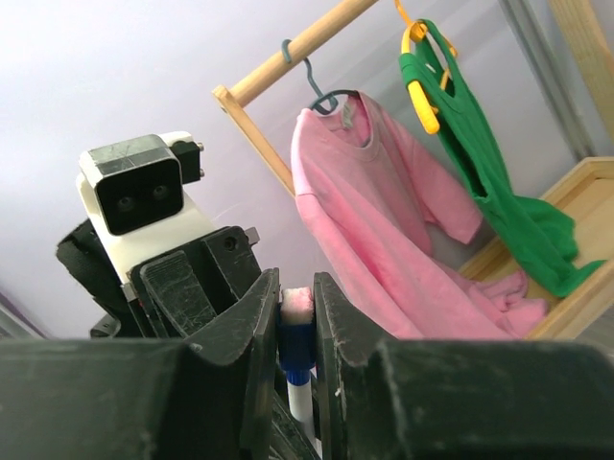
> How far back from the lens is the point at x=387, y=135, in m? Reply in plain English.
The point at x=387, y=135 is at a depth of 0.590 m.
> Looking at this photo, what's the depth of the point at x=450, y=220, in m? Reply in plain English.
Relative to the camera, the point at x=450, y=220 sits at a depth of 0.679 m.
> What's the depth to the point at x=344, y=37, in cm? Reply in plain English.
The distance from the camera to the point at x=344, y=37 is 62.8 cm.
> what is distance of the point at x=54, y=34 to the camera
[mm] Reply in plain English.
Along the camera's viewing axis, the point at x=54, y=34 is 531 mm out.
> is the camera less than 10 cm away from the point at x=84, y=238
No.
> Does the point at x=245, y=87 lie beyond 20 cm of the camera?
Yes.
